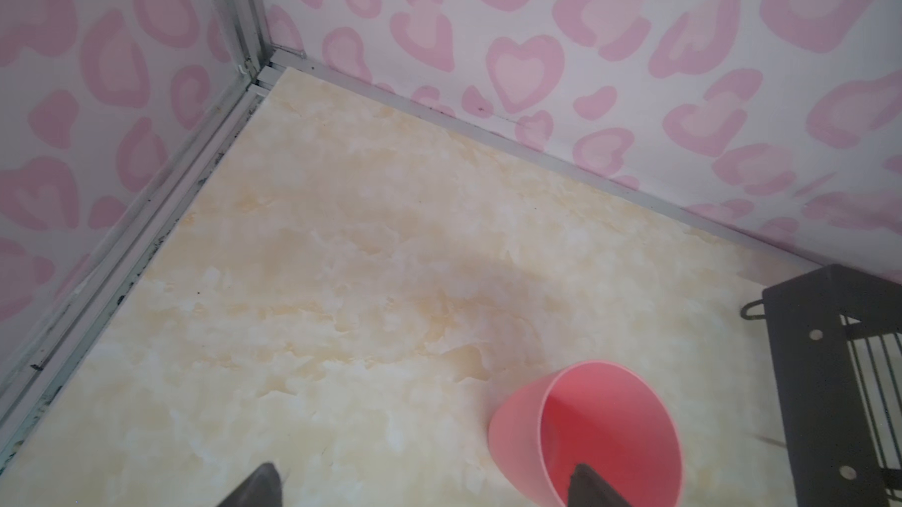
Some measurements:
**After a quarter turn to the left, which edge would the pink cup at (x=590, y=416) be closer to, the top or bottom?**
top

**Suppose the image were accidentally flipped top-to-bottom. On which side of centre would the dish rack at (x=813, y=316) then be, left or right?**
right

